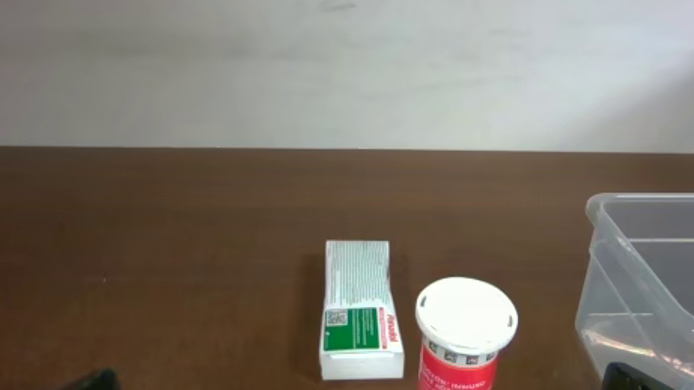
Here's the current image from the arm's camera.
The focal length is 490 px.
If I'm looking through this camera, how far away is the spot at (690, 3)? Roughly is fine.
Depth: 21 in.
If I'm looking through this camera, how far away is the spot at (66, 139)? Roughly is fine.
Depth: 25 in.
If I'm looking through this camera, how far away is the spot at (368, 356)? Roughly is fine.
Depth: 11 in.
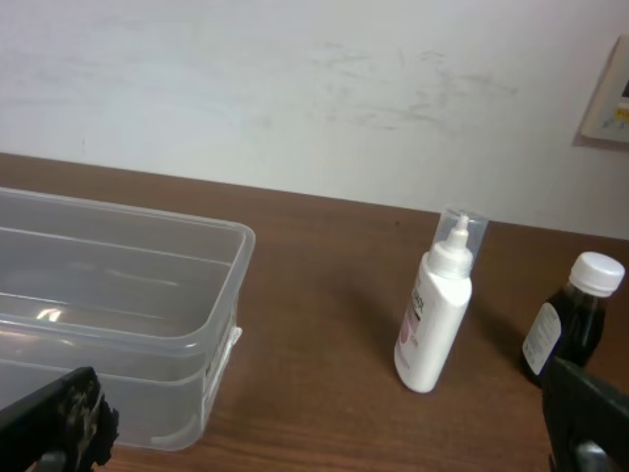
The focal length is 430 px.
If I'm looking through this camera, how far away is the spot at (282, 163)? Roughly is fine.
Depth: 24 in.
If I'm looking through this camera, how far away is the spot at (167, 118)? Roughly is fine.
Depth: 23 in.
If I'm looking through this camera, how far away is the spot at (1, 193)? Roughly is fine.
Depth: 12 in.
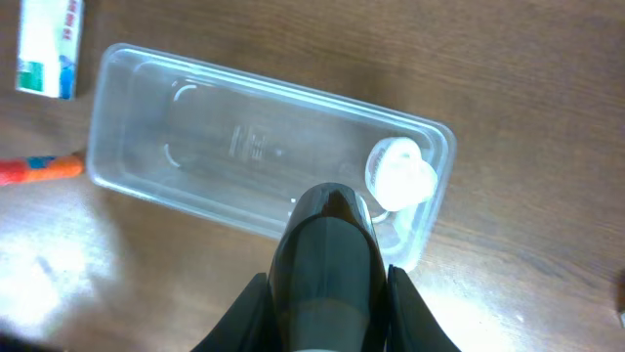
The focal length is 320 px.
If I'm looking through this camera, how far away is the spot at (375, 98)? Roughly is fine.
Depth: 14 in.
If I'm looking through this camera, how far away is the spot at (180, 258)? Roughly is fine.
Depth: 16 in.
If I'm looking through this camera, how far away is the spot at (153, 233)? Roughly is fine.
Depth: 16 in.
